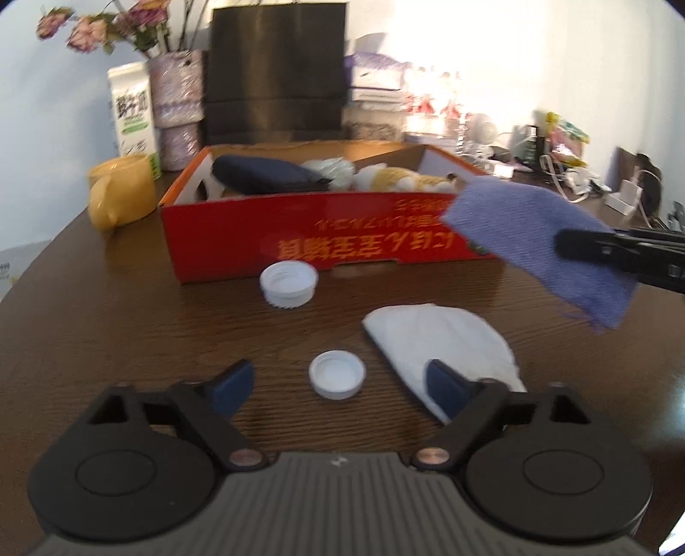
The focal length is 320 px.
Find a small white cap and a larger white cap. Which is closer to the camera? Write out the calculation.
Small white cap: at (337, 378), depth ≈ 17.1 cm
Larger white cap: at (289, 282), depth ≈ 22.8 cm
Comparison: 17.1 < 22.8
Closer: small white cap
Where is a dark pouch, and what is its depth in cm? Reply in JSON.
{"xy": [266, 176], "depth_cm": 22.2}
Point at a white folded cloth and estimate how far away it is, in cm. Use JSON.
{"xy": [441, 337], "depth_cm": 19.3}
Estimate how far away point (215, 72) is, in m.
0.455
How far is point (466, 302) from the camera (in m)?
0.245
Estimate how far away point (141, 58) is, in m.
0.463
